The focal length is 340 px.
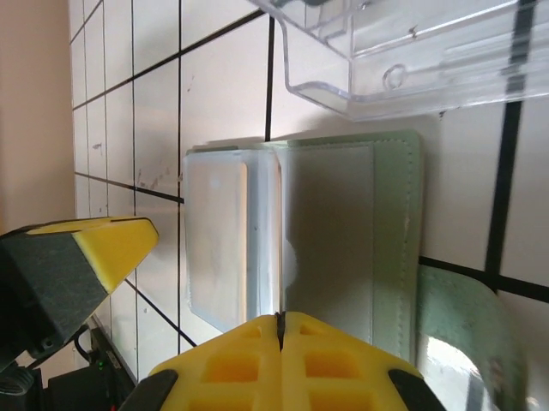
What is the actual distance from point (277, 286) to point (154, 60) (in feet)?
0.69

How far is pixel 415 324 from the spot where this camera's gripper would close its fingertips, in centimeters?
4.3

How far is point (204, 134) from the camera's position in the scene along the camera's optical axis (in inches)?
8.18

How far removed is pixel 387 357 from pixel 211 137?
0.539ft

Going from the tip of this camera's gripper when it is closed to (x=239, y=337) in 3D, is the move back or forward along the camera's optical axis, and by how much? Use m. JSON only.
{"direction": "back", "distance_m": 0.017}

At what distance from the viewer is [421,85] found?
4.00 inches

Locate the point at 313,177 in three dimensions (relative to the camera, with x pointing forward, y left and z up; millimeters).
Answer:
(129, -15, 12)

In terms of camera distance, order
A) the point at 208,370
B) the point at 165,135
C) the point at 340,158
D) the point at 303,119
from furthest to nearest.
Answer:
the point at 165,135 → the point at 303,119 → the point at 340,158 → the point at 208,370

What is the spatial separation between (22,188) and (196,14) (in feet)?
1.67

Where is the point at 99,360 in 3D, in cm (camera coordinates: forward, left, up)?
(40.8, 21.2, -18.4)

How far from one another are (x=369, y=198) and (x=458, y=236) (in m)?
0.03

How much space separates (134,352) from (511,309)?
356mm

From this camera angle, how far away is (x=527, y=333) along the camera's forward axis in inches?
3.33

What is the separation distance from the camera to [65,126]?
569 mm

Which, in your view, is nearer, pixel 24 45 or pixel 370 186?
pixel 370 186

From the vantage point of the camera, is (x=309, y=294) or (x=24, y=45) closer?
(x=309, y=294)

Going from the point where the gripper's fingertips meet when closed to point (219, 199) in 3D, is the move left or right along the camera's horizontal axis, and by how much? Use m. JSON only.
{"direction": "left", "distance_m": 0.030}

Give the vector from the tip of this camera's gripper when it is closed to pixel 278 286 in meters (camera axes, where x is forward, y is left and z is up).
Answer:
(0.053, 0.000, 0.001)

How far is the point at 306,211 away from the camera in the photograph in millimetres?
133

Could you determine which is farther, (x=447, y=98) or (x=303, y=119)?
(x=303, y=119)

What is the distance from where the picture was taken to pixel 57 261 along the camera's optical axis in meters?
0.17

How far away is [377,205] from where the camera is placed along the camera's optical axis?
109 mm

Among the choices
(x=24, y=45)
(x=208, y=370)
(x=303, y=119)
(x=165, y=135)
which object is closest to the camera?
(x=208, y=370)

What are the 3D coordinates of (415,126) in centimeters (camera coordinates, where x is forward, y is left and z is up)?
(10.4, -4.4, 2.6)

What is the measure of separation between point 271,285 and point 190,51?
0.16 m

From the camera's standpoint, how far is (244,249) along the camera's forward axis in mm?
159

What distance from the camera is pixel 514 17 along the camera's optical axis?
8.3 centimetres
